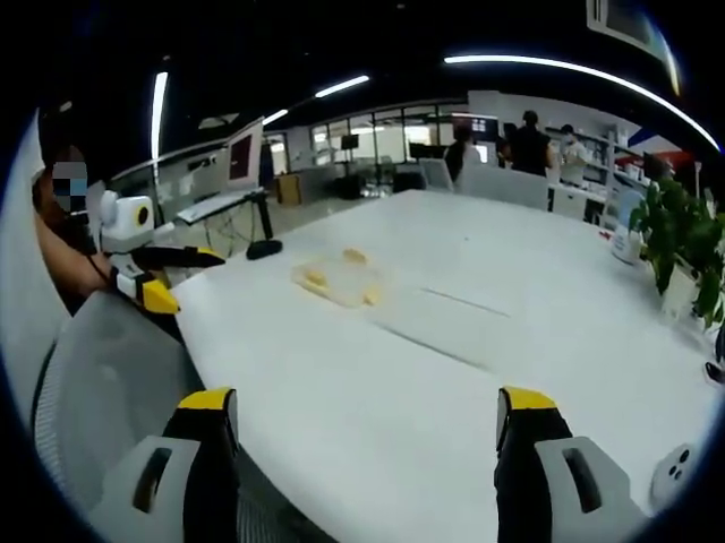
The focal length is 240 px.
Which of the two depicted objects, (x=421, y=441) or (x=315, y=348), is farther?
(x=315, y=348)

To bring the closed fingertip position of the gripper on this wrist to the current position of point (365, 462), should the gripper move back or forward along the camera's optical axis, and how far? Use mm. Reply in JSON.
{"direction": "forward", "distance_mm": 30}

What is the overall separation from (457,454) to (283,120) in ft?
21.390

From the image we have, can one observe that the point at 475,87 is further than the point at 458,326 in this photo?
Yes

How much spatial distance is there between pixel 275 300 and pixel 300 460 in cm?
27.7

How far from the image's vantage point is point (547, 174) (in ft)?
5.715

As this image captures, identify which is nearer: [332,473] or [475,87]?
[332,473]

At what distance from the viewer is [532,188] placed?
85.6cm

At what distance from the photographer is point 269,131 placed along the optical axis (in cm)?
475.1

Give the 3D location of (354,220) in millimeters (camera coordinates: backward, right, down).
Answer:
(-776, -40, -193)

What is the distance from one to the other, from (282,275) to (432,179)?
6.920 ft

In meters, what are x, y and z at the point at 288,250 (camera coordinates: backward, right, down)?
(-0.587, -0.198, -0.071)

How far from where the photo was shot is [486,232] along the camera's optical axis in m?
0.589

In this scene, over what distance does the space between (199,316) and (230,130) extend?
6167 millimetres

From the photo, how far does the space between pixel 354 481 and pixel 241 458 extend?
106 millimetres

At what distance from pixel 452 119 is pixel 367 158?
2974 mm

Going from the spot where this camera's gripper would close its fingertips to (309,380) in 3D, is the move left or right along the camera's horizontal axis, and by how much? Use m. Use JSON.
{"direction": "left", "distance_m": 0.073}

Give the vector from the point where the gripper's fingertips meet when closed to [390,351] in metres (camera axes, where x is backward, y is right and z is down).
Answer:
(-0.143, 0.017, 0.030)

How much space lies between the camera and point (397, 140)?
497.1 centimetres

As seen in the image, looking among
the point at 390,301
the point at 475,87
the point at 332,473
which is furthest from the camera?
the point at 475,87

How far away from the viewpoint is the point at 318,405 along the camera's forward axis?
0.212m

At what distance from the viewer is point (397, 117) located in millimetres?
4753

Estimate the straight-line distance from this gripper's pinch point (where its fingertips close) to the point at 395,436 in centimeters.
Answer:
9.9

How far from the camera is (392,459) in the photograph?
0.157 m

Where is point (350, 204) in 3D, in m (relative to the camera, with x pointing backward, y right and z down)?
(-4.343, -0.288, -1.390)

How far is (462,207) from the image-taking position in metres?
0.848

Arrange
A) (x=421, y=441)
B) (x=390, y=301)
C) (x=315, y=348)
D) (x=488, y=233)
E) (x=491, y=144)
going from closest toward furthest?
1. (x=421, y=441)
2. (x=315, y=348)
3. (x=390, y=301)
4. (x=488, y=233)
5. (x=491, y=144)
